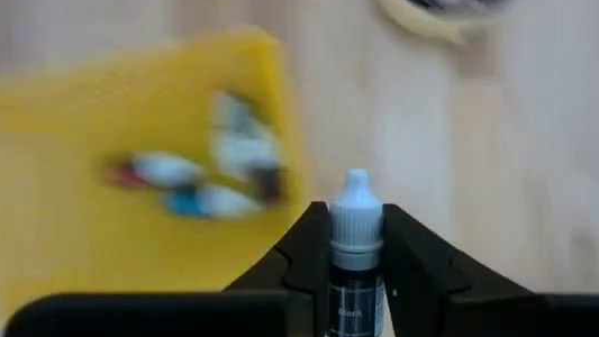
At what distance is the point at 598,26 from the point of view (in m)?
0.218

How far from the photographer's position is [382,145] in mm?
221

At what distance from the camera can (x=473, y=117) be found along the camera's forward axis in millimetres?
219

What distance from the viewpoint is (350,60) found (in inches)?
8.83

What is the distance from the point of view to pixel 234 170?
213 millimetres

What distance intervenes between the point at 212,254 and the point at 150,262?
3.7 centimetres

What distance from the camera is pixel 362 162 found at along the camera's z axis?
221 millimetres

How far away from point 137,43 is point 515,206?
254 mm

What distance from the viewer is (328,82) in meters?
0.224

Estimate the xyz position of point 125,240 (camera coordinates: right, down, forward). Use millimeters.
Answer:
(-102, 43, 222)

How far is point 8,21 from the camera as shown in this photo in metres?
0.234

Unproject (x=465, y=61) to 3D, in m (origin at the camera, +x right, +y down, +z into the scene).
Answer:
(0.105, -0.067, 0.221)

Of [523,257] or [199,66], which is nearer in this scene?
[199,66]

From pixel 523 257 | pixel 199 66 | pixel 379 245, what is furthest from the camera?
pixel 523 257

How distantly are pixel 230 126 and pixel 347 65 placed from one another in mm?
81

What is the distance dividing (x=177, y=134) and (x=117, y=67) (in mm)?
53

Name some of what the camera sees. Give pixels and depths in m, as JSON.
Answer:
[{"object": "small dropper bottle", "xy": [354, 235], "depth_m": 0.089}]

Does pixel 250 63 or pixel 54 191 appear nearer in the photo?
pixel 250 63
